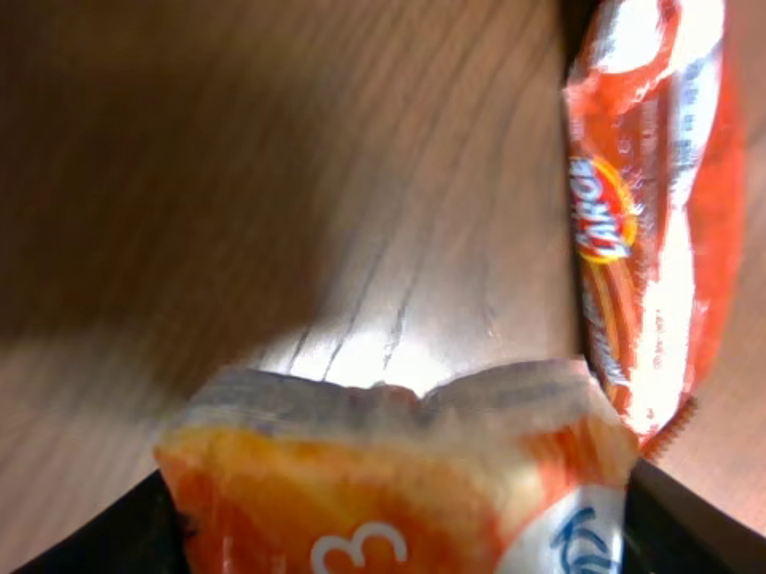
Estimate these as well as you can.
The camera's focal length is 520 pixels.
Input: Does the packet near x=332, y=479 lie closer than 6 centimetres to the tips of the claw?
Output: yes
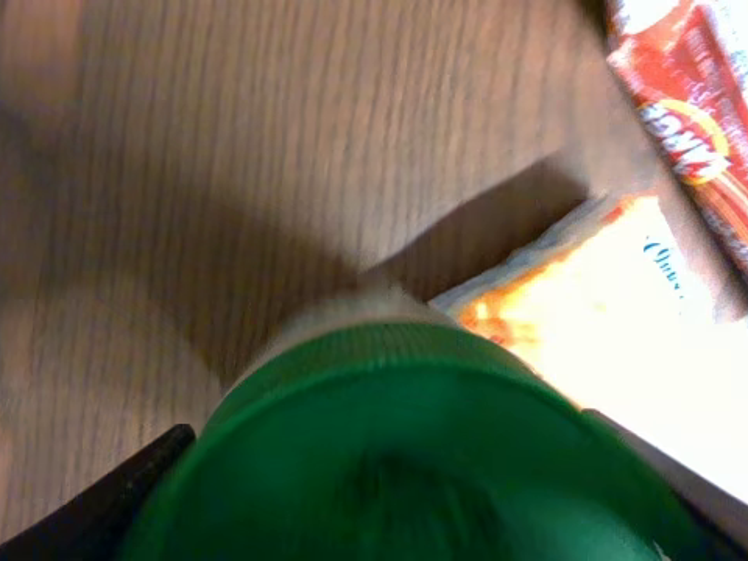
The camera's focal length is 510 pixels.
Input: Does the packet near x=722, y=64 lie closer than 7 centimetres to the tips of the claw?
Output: no
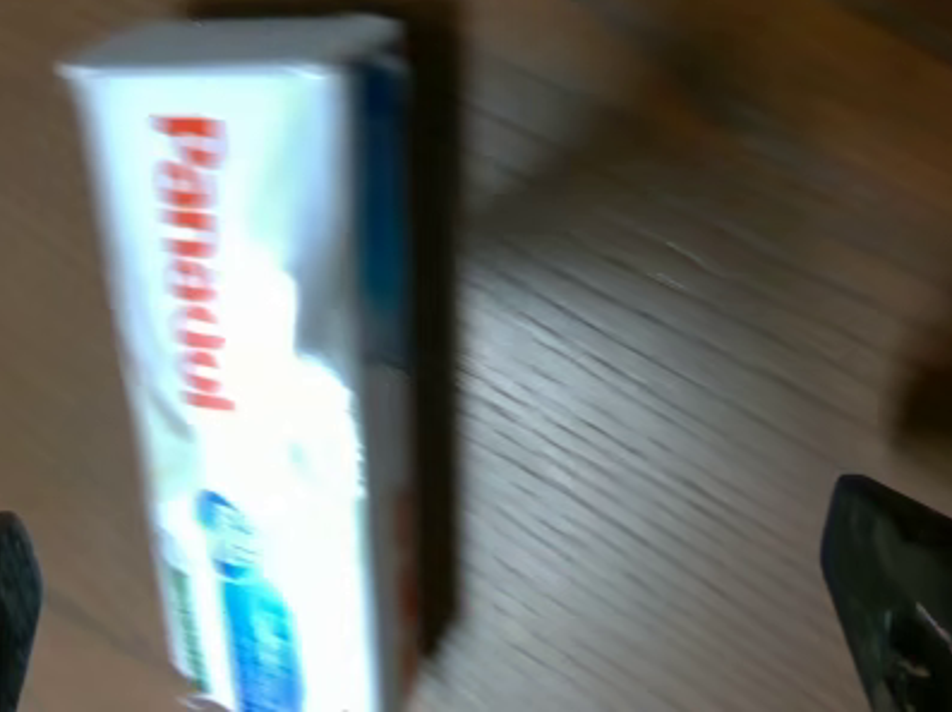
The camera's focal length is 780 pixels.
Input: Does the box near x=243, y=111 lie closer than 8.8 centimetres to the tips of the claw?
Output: yes
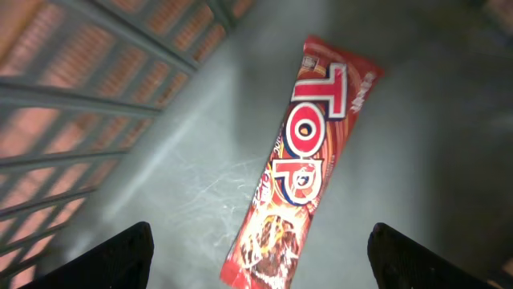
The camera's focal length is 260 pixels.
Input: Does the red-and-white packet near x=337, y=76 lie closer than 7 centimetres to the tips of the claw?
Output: no
